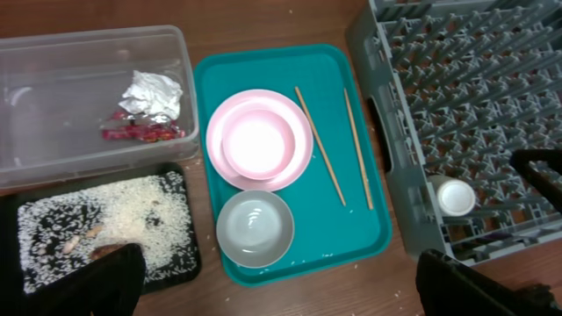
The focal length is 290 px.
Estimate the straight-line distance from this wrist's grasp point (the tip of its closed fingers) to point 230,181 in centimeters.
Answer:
39.2

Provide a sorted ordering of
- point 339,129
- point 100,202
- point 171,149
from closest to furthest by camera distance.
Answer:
point 171,149
point 100,202
point 339,129

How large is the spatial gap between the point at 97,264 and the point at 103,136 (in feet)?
1.562

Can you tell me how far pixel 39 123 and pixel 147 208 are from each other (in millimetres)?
228

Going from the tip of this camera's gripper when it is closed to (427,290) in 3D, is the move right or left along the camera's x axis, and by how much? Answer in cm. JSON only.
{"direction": "right", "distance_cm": 4.7}

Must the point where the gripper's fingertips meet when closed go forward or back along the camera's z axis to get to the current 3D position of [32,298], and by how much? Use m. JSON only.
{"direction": "back", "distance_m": 0.036}

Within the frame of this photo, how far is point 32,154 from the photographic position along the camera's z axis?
0.453 metres

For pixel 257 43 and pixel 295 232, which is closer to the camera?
pixel 295 232

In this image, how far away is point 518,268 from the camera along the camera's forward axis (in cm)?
55.5

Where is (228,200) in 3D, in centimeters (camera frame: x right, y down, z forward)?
(-8.3, 6.5, 44.5)

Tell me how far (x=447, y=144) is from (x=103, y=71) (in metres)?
0.656

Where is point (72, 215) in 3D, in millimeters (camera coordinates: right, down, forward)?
(-331, 90, 447)

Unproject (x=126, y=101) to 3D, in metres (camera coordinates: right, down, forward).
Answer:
(-0.262, -0.096, 0.476)

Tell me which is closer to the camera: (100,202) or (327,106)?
(100,202)

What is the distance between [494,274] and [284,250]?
425 millimetres

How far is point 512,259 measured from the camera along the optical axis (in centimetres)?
55.7

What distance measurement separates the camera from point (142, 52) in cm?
46.2

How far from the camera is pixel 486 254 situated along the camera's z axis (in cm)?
44.7

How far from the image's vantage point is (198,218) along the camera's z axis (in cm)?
48.0

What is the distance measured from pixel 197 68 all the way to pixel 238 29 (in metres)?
0.125

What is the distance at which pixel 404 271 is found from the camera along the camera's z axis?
1.698 ft

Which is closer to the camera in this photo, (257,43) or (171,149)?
(171,149)

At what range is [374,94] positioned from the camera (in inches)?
21.40

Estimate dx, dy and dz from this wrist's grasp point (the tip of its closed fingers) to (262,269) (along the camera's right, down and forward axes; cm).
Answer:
(-3.2, 15.1, 38.3)

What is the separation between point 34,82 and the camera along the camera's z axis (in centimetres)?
47.2

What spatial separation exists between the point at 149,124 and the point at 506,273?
0.714 m

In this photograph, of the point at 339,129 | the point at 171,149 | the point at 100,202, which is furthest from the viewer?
the point at 339,129
